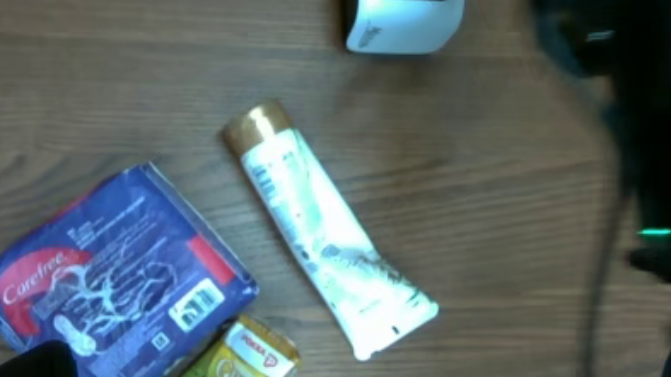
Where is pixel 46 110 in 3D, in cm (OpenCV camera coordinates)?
(-21.0, -5.8, 41.1)

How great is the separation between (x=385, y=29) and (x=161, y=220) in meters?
0.223

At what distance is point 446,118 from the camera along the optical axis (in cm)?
49.1

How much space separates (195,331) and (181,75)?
0.649ft

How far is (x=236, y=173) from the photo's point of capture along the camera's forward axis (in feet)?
1.442

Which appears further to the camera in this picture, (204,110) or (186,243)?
(204,110)

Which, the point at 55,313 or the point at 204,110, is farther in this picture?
the point at 204,110

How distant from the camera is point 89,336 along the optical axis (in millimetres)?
345

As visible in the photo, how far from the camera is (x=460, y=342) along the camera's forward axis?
1.537ft

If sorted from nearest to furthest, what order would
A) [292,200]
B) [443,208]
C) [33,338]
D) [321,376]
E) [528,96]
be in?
[33,338] → [292,200] → [321,376] → [443,208] → [528,96]

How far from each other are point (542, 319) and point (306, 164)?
0.259 meters

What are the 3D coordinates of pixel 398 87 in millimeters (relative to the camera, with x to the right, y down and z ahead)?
(56, -88, 483)

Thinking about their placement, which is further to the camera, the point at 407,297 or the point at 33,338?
the point at 407,297

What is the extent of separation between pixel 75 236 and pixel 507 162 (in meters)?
0.356

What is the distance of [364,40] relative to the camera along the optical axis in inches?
17.76

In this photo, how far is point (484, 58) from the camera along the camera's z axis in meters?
0.508

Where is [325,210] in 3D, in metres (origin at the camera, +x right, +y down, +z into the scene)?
(-0.007, 0.016, 0.418)

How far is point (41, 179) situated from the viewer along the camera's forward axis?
1.329 ft

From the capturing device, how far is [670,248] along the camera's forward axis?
215 millimetres

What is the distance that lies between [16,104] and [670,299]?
0.595 metres

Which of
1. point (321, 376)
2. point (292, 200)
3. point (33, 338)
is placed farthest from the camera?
point (321, 376)

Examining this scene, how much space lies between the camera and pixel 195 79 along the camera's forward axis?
44.0 centimetres

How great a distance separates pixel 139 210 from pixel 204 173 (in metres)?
0.078
